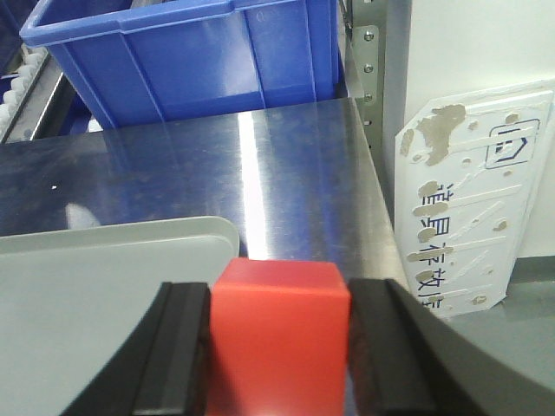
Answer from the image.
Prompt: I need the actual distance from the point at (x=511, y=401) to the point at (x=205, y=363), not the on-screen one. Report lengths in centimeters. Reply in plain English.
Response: Taking depth into account, the point at (x=511, y=401) and the point at (x=205, y=363) are 5.9 centimetres apart.

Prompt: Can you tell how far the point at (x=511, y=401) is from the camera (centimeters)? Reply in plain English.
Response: Along the camera's viewing axis, the point at (x=511, y=401) is 6.5 centimetres out.

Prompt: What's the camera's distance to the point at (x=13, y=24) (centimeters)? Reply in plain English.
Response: The range from the camera to the point at (x=13, y=24) is 74.0 centimetres.

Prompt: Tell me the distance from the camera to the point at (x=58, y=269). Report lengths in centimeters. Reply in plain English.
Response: The point at (x=58, y=269) is at a depth of 38.1 centimetres.

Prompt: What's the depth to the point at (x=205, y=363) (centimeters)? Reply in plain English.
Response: The camera is separated from the point at (x=205, y=363) by 9.5 centimetres.

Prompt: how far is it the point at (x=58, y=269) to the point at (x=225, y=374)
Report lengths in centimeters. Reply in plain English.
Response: The point at (x=58, y=269) and the point at (x=225, y=374) sit about 33.1 centimetres from each other.

